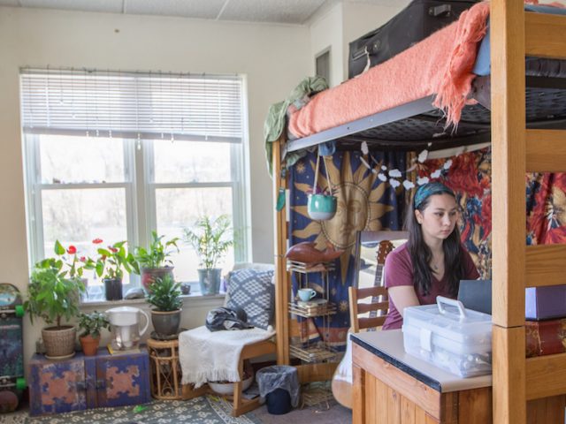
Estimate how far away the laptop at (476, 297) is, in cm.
166.6
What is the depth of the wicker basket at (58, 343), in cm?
353.3
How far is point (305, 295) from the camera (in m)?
3.602
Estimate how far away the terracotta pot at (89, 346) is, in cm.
360.0
